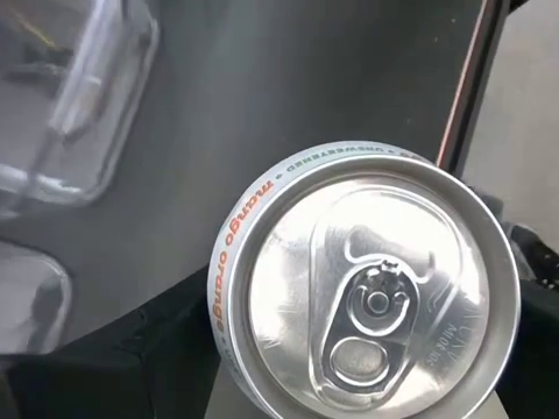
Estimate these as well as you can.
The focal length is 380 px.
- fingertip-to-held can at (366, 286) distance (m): 0.042
